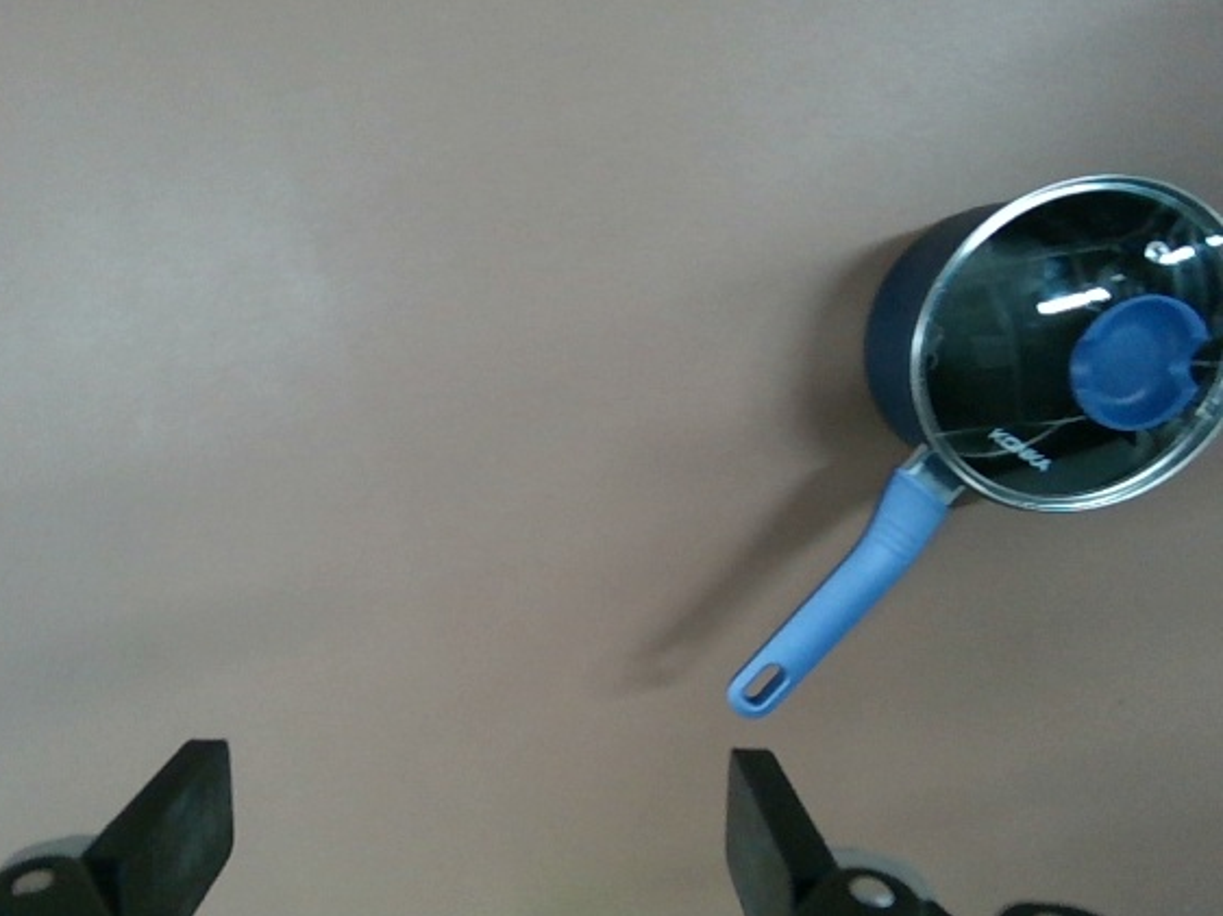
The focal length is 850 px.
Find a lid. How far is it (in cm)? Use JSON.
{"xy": [1071, 325], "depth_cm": 41.5}
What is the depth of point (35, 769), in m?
0.595
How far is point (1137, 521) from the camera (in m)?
0.538
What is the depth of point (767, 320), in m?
0.511
